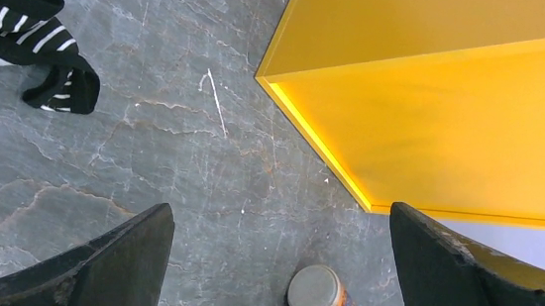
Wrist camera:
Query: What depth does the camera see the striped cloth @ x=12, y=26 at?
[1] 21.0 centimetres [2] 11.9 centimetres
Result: 1
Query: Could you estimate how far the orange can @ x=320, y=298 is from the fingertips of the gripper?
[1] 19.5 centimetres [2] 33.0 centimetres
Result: 2
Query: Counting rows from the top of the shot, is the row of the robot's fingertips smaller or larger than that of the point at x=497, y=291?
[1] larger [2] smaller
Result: 2
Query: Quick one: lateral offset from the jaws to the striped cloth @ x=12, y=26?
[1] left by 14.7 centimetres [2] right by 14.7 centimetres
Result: 1
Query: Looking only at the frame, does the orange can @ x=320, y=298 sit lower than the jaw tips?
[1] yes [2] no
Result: 1
